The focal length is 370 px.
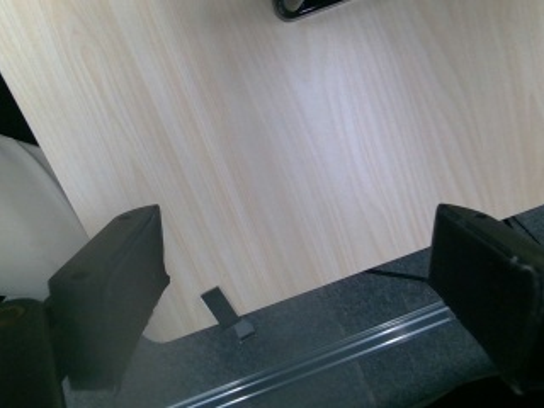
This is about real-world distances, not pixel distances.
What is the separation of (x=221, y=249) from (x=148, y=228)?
0.270 m

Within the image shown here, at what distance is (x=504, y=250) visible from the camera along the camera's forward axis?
7.3 centimetres

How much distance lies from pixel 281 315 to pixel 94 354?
1130 mm

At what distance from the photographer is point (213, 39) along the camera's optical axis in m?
0.309

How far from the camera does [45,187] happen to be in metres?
0.427

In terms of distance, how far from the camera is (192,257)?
356 millimetres

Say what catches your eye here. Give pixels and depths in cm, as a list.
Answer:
- metal rail (347, 349): 119.7 cm

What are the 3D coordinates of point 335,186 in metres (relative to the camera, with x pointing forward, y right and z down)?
(0.348, 0.060, -0.017)

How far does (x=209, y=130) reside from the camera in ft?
1.076

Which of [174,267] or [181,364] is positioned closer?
[174,267]

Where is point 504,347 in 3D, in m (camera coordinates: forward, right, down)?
(0.073, 0.046, 0.028)

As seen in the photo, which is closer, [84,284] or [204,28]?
[84,284]

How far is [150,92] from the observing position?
316mm

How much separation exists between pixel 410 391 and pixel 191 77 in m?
1.315

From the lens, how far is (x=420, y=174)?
13.82 inches

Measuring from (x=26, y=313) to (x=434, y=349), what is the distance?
1363 mm

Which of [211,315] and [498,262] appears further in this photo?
[211,315]

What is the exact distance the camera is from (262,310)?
1143mm
